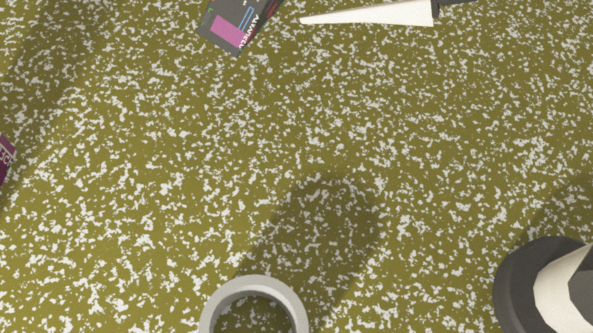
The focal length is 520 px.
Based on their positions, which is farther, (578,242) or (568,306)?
(578,242)

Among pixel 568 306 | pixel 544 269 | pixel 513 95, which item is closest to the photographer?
pixel 568 306

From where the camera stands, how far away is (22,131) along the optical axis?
1.820 feet

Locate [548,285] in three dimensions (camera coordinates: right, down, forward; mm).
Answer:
(228, 108, 466)

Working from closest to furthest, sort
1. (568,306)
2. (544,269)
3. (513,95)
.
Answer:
1. (568,306)
2. (544,269)
3. (513,95)

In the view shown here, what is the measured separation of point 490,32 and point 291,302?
17.48 inches

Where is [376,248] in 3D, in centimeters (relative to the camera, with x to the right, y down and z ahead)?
(8.3, 8.5, 53.3)

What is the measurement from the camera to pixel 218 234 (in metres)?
0.53

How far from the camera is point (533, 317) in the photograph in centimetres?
48.0

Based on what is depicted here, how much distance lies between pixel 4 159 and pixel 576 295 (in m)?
0.53

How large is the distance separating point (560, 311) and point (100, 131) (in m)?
0.49

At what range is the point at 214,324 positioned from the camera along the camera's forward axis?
0.48 m

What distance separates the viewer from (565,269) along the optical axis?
0.45 m

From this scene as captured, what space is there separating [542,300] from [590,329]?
46mm

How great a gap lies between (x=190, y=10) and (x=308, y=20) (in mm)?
229

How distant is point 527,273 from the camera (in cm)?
49.8

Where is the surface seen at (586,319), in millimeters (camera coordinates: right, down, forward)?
(225, 119, 402)

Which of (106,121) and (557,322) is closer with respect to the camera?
(557,322)

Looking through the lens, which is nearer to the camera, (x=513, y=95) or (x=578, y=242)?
(x=578, y=242)

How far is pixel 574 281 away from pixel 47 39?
0.59 meters

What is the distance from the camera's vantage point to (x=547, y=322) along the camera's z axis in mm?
477

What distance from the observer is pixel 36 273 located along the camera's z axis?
1.618 feet

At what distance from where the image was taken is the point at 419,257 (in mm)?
532
